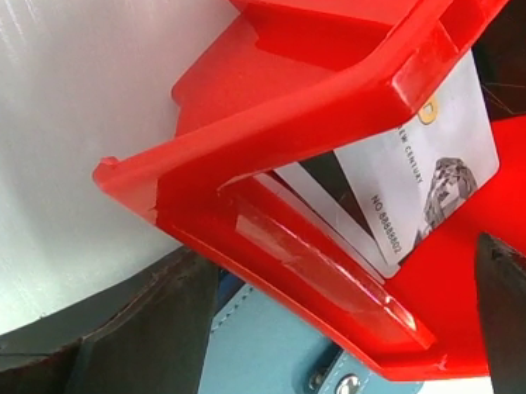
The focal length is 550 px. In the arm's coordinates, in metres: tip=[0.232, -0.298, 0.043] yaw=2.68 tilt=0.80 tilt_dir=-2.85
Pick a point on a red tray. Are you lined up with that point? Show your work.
Red tray: pixel (356, 23)
Where the gripper would land if lowered straight down: (344, 250)
Offset right in the picture ≈ -0.022 m, after correcting for the viewing angle (in raw pixels, the point is right of the landing spot)
Offset up in the picture ≈ 0.063 m
Picture right, in the arm's axes = (cos(yaw), sin(yaw)) = (cos(2.68), sin(2.68)) = (-0.895, 0.445)
Picture up, in the arm's axes = (-sin(yaw), cos(yaw)) = (-0.445, -0.895)
Move = offset right * picture right + offset up * picture up = -0.022 * (-0.895, 0.445) + 0.063 * (-0.445, -0.895) = (-0.008, -0.066) m
Goal = tip + move = (0.232, -0.298) + (-0.008, -0.066) = (0.224, -0.364) m
Distance to move = sqrt((-0.008)^2 + (-0.066)^2) = 0.066 m
Lined up (within 0.02 m)? 0.066 >= 0.02, so no
